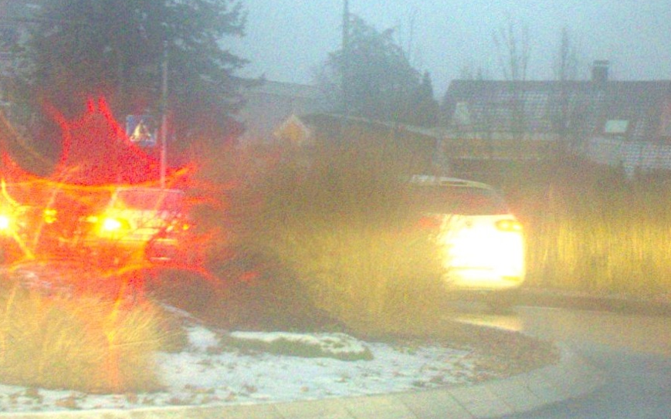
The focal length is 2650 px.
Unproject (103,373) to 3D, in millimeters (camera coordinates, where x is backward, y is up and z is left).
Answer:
(-13251, -819, 1162)

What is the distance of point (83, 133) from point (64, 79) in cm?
74

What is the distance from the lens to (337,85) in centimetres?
5205

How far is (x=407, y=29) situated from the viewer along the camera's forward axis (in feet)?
171

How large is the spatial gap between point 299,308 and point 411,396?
7.83ft

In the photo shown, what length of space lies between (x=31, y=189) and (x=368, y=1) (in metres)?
28.6

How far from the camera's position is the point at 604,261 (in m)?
33.9

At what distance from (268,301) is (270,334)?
0.60 meters

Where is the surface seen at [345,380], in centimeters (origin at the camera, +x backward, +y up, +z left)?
(-1445, -93, -6)

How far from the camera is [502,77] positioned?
49.2 meters

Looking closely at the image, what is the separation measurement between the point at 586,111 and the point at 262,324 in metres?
30.4

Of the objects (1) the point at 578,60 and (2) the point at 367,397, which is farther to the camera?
(1) the point at 578,60

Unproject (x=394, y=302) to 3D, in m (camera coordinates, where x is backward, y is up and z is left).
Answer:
(-18.01, -0.63, -0.40)

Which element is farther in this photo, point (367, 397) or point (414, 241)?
point (414, 241)

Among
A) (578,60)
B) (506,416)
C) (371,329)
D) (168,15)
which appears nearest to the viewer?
(506,416)

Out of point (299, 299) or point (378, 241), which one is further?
point (378, 241)

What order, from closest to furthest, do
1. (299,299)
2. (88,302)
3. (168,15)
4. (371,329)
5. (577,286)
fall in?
(88,302)
(299,299)
(371,329)
(577,286)
(168,15)

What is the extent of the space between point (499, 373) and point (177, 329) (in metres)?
2.72

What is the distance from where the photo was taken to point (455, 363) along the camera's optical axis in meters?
16.0

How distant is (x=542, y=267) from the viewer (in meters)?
28.2

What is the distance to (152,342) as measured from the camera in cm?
1348

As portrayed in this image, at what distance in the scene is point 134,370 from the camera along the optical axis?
1334 centimetres

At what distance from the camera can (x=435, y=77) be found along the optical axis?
51662 mm
